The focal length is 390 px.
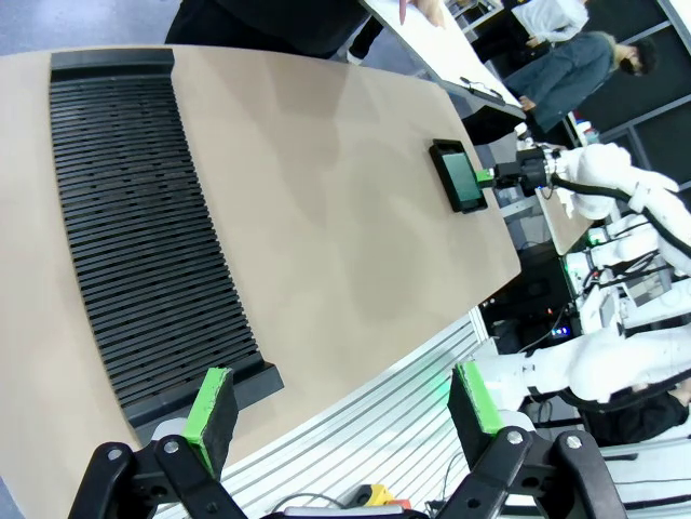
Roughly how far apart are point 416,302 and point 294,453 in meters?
0.35

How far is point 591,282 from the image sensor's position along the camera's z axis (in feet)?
5.94

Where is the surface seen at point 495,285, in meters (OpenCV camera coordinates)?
(0.364, 0.050, 0.904)

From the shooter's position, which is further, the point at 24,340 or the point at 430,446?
the point at 430,446

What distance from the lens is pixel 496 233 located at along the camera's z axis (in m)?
0.99

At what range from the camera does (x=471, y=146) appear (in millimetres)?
1043

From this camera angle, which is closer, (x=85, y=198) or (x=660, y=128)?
(x=85, y=198)

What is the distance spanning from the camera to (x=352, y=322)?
590 millimetres

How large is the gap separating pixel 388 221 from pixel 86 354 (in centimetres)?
53.7

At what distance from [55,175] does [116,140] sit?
0.287 ft

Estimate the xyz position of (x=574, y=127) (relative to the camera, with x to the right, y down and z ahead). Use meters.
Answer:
(2.372, -1.425, 3.387)

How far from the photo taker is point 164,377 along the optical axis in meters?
0.37

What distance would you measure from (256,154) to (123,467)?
0.53 meters

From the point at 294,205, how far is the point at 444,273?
14.12 inches

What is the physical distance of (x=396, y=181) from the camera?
2.498ft

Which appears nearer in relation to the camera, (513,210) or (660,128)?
(513,210)

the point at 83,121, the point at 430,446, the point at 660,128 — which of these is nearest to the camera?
the point at 83,121

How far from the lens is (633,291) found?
91.32 inches

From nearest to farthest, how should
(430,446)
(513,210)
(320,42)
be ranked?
1. (320,42)
2. (430,446)
3. (513,210)

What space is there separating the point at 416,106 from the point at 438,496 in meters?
0.96

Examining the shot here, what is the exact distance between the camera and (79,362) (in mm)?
323

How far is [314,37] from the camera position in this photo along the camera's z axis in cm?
69.2

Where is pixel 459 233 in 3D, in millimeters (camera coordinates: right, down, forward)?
(259, -73, 860)
